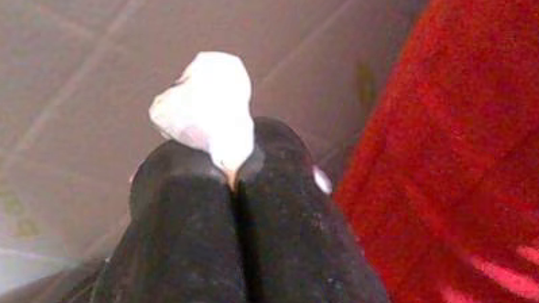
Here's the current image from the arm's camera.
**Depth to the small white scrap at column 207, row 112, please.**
approx. 0.075 meters

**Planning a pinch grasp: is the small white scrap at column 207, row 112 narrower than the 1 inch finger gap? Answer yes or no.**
yes

